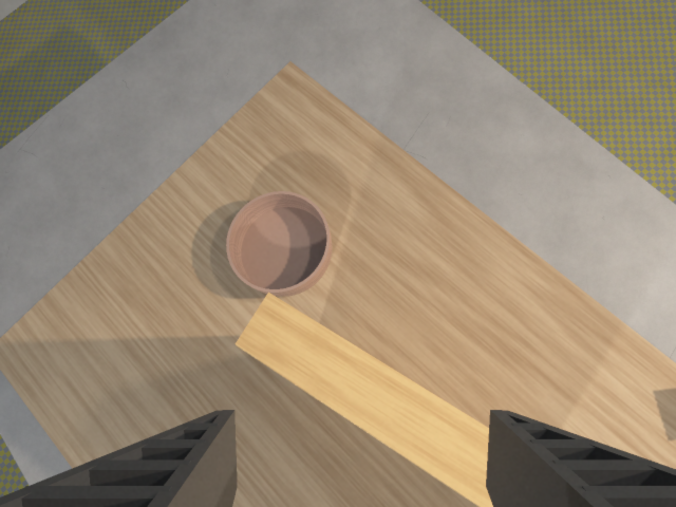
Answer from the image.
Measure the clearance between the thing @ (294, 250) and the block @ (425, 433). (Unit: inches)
approximately 1.7 inches
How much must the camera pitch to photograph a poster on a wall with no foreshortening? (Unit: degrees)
approximately 73 degrees
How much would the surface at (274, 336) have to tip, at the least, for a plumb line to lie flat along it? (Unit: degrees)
approximately 90 degrees
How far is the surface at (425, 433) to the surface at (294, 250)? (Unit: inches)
approximately 10.8 inches
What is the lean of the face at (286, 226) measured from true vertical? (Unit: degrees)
approximately 90 degrees
